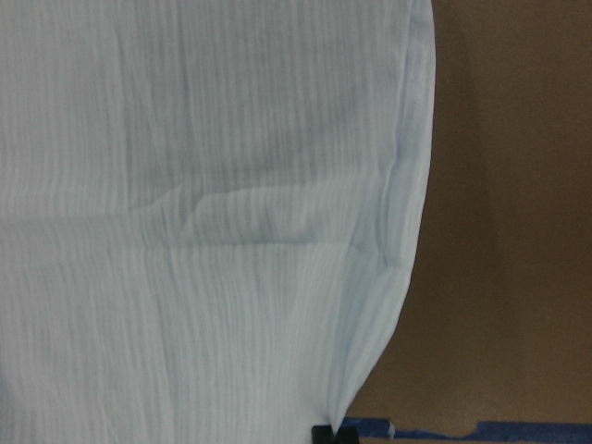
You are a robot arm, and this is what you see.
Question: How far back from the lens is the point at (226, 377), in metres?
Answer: 0.217 metres

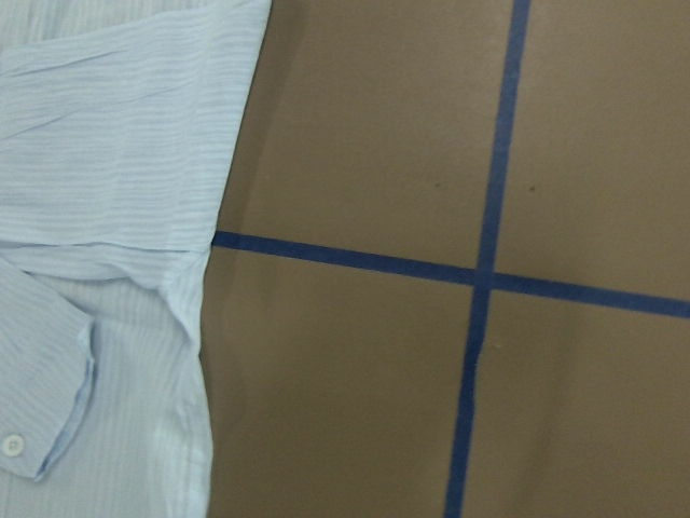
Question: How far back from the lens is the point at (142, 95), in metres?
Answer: 0.313 metres

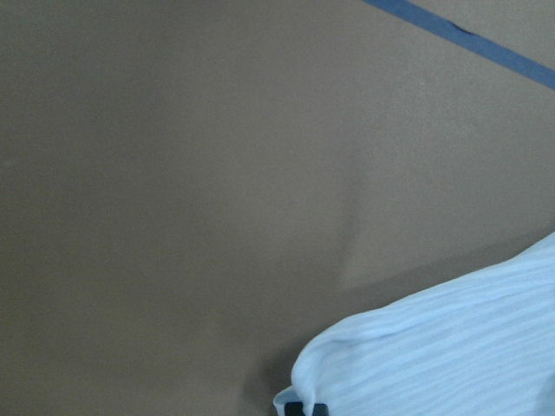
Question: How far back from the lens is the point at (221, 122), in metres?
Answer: 0.173 metres

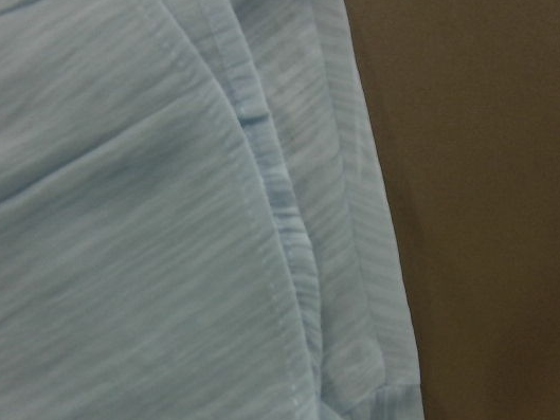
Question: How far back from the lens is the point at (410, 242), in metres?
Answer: 0.156 metres

